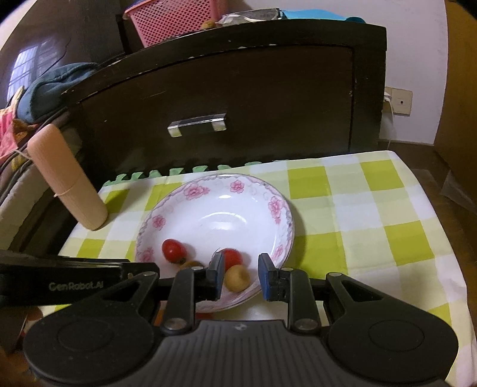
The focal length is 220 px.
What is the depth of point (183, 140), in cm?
34.0
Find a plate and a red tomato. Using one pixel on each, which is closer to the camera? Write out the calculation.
Plate: pixel (214, 212), depth ~ 28.4 cm
Red tomato: pixel (174, 251), depth ~ 23.0 cm
Compare the depths: 23.0 < 28.4
Closer to the camera: red tomato
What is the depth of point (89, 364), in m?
0.033
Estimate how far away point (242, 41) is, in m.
0.216
